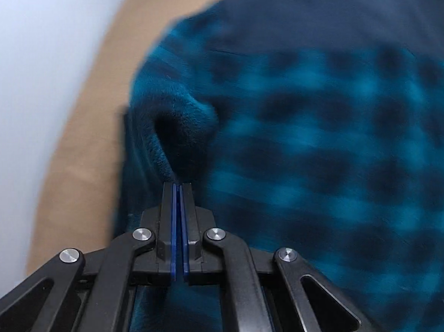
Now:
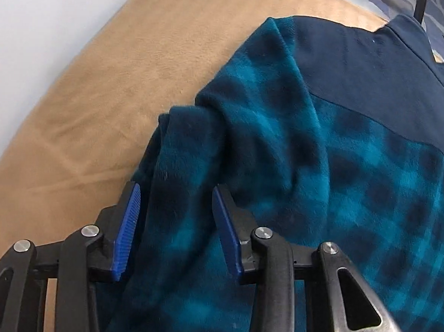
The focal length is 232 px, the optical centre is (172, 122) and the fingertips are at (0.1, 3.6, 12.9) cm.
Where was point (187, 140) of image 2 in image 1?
[134, 134]
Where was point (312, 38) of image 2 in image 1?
[232, 10]
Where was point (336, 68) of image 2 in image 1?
[263, 24]
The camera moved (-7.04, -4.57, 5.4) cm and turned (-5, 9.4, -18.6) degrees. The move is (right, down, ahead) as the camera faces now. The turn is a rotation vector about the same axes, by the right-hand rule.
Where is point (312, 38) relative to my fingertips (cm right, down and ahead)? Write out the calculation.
Same point in image 1: (232, 10)
Lens distortion: too large to triangulate
Estimated depth: about 21.8 cm
Right of the camera: about 16.0 cm
Down from the camera: about -9.7 cm
Offset = (right, down, depth) - fingertips = (16.0, -9.7, 21.8) - (0.1, 3.6, 12.9) = (15.9, -13.3, 8.9) cm
Between the fingers? no
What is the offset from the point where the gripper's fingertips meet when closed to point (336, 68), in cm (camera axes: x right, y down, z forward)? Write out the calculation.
Same point in image 1: (263, 24)
Lens distortion: too large to triangulate
Estimated depth: about 19.8 cm
Right of the camera: about 17.5 cm
Down from the camera: about -5.7 cm
Offset = (right, down, depth) - fingertips = (17.5, -5.7, 19.8) - (0.1, 3.6, 12.9) = (17.4, -9.3, 6.9) cm
Between the fingers? no
